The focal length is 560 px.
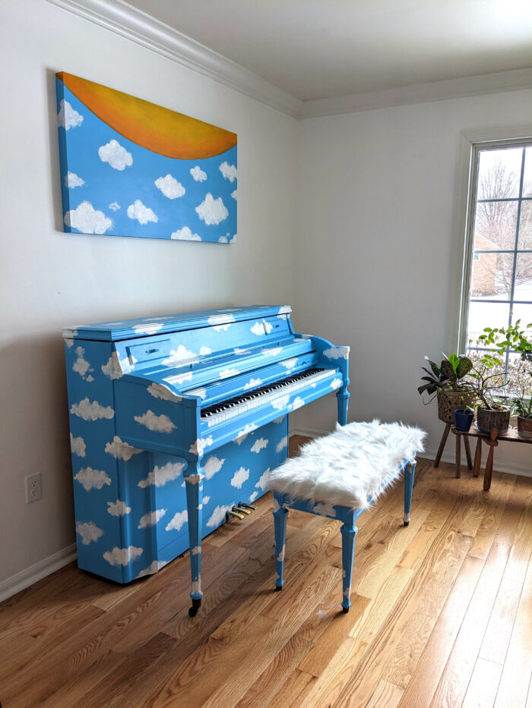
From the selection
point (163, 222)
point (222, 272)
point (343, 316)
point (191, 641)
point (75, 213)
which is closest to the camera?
point (191, 641)

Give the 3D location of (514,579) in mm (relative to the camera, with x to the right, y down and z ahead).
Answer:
(1048, 953, 2348)

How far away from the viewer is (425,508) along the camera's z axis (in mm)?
3020

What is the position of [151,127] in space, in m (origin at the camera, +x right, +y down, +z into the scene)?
(-0.54, -1.08, 2.63)

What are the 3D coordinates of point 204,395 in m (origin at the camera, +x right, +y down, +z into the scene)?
(-0.24, 0.16, 2.18)

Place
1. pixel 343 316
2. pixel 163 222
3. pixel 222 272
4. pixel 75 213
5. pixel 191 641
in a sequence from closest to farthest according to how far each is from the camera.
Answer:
pixel 191 641
pixel 75 213
pixel 163 222
pixel 222 272
pixel 343 316

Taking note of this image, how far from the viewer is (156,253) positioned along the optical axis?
9.18 feet

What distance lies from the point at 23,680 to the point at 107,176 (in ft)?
6.34

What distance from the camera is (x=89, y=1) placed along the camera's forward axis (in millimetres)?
2262

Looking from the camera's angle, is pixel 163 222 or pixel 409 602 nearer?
pixel 409 602

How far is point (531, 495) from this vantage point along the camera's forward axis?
10.5 feet

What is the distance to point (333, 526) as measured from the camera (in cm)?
281

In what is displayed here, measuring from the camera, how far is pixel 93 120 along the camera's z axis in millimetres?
2328

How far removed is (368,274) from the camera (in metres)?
3.87

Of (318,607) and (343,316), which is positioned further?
(343,316)

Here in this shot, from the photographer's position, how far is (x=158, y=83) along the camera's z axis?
8.95ft

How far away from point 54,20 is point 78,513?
199 centimetres

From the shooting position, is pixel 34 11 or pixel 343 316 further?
pixel 343 316

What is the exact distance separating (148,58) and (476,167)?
2056mm

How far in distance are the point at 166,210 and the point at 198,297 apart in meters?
0.55

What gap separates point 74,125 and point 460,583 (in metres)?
2.47

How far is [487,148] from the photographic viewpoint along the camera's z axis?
3436mm

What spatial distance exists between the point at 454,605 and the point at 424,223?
238 cm
